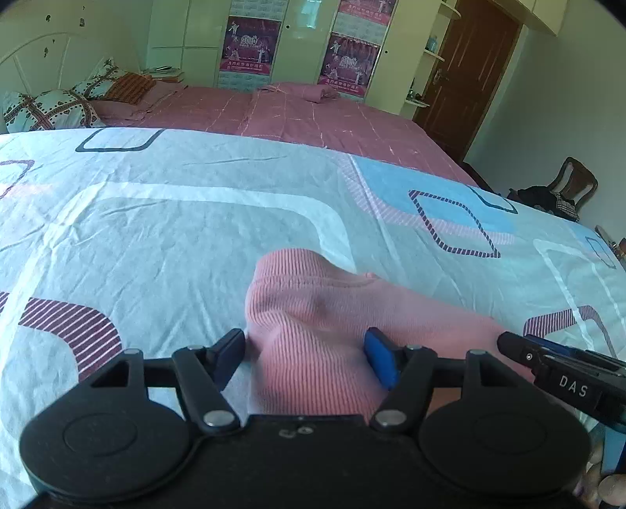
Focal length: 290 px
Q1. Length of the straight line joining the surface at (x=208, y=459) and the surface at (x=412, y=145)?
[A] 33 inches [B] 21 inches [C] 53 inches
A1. C

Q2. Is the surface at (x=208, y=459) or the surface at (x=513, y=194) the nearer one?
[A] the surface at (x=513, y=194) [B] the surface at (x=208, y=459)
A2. B

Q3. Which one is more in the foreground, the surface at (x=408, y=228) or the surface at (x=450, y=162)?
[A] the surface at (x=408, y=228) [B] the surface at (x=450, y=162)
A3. A

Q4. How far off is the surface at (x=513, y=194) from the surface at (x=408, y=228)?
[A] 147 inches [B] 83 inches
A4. B

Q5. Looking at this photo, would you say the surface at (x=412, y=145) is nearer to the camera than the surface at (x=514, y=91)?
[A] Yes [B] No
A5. A

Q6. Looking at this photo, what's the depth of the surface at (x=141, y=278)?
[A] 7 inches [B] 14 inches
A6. A

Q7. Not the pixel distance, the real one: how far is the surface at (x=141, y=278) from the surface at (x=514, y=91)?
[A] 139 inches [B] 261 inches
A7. A

